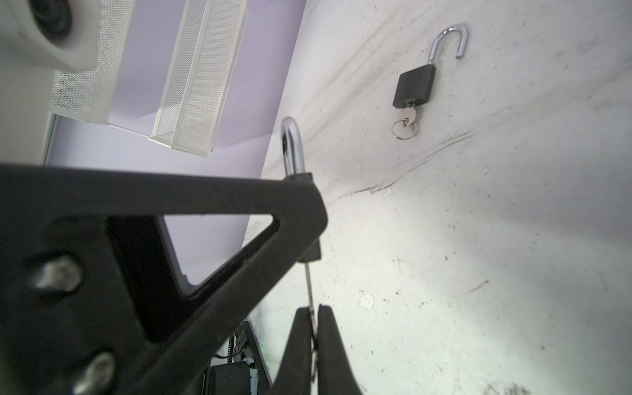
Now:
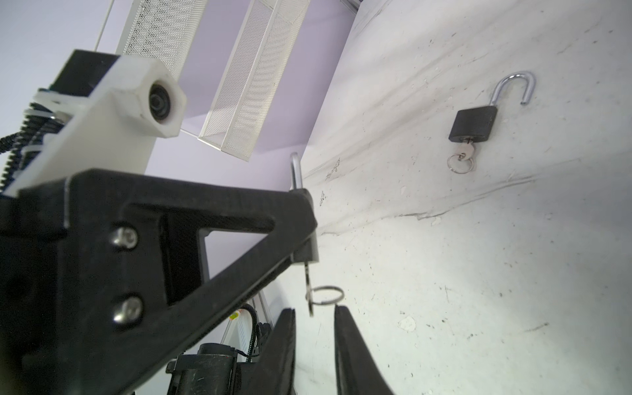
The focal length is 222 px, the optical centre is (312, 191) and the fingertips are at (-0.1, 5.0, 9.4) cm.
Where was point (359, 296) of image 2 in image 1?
[323, 280]
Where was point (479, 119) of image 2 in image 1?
[419, 79]
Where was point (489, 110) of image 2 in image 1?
[427, 69]
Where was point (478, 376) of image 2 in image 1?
[429, 343]
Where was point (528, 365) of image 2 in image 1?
[472, 325]
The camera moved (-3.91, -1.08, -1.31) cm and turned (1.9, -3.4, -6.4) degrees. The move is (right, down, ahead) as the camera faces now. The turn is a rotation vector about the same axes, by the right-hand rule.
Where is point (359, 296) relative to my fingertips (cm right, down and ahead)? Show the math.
In image 1: (323, 280)
Lens distortion: small
With the camera's turn undone = (323, 280) rotated by (-1.9, 3.4, 6.4) degrees = (326, 290)
Shift in x = 326 - 359 = -33 px
Pixels from centre = 326 - 312 = 14 px
Depth = (focal length × move right - pixels from centre × move ahead) / shift = (222 × (-3.91) - 14 × (-1.31)) / (-33) = (-868.02 - (-18.34)) / (-33) = -849.68 / (-33) = 25.7 cm
Right of the camera ≈ 5.4 cm
Down from the camera ≈ 11.5 cm
From the fingertips = (right, down, depth) - fingertips = (5.4, 11.5, 25.7) - (-0.1, 5.0, 9.4) = (5.5, 6.5, 16.3) cm
Would closing now pinch that exact spot? no
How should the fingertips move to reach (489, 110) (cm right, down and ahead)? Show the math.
In image 1: (427, 69)
Lens distortion: small
With the camera's turn undone = (427, 69) rotated by (-1.9, 3.4, 6.4) degrees = (455, 89)
Shift in x = 455 - 489 = -34 px
Pixels from centre = 455 - 312 = 143 px
Depth = (focal length × move right - pixels from centre × move ahead) / shift = (222 × (-3.91) - 143 × (-1.31)) / (-34) = (-868.02 - (-187.33)) / (-34) = -680.69 / (-34) = 20.0 cm
Right of the camera ≈ 16.0 cm
Down from the camera ≈ -6.8 cm
From the fingertips = (right, down, depth) - fingertips = (16.0, -6.8, 20.0) - (-0.1, 5.0, 9.4) = (16.1, -11.8, 10.6) cm
Would closing now pinch that exact spot? no
